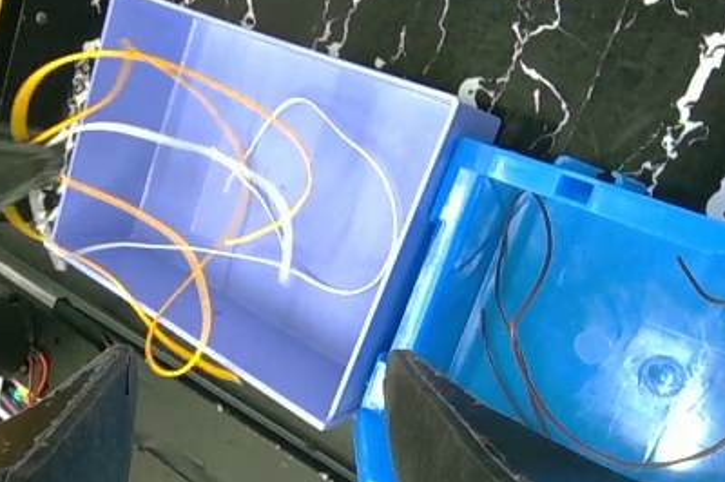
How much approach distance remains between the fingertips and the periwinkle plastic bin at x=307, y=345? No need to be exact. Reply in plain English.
Roughly 6 in ahead of the tips.
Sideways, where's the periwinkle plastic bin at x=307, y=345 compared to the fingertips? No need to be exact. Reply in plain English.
Looks like 1 in to the right.
